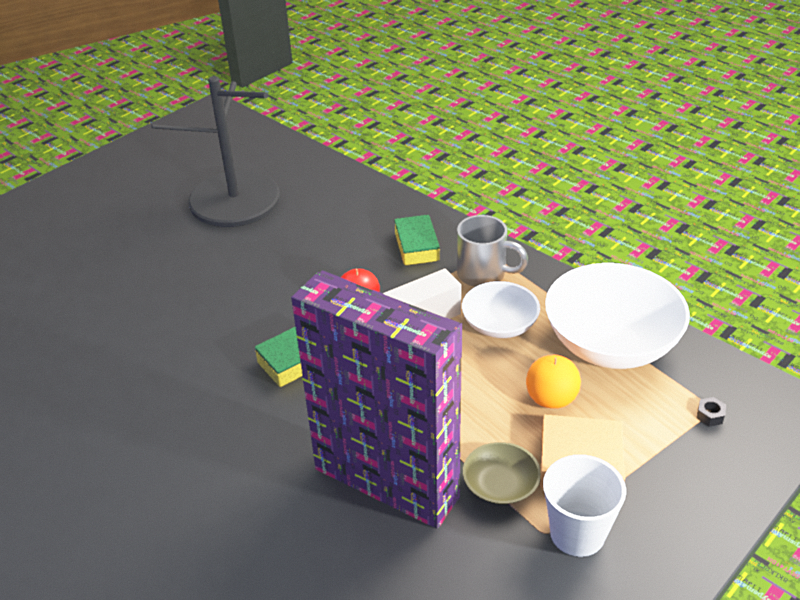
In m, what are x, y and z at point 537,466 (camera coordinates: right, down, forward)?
(0.163, 0.197, 1.122)

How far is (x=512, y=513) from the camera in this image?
3.617 feet

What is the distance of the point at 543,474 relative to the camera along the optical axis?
1.11 m

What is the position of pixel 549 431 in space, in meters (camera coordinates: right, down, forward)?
(0.181, 0.160, 1.151)

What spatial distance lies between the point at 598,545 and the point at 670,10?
368.2 cm

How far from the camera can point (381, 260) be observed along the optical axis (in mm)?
1468

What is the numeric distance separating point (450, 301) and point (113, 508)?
524 mm

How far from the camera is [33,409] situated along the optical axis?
4.108 feet

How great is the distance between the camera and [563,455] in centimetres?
112.2

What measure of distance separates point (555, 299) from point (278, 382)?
395 millimetres

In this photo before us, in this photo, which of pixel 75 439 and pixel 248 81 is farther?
pixel 248 81

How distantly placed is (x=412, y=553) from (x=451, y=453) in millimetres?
126

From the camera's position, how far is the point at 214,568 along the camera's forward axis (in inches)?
41.69

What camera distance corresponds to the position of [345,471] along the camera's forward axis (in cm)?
112.4

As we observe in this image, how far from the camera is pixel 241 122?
180.0 cm

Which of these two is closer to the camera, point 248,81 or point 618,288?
point 618,288

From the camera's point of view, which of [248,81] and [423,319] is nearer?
[423,319]
